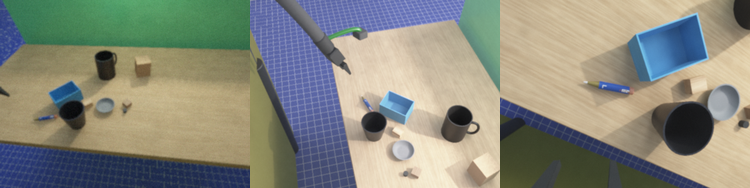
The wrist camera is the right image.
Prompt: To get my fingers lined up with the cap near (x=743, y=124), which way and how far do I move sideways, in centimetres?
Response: right 30.5 centimetres

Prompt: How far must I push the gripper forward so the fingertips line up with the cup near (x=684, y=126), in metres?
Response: 0.188 metres

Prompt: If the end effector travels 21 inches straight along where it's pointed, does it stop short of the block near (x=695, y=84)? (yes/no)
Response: no

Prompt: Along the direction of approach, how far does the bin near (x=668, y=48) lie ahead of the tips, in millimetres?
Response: 257 millimetres

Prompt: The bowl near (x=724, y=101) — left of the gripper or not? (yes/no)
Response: no

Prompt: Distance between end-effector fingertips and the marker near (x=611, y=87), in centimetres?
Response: 20.0 centimetres

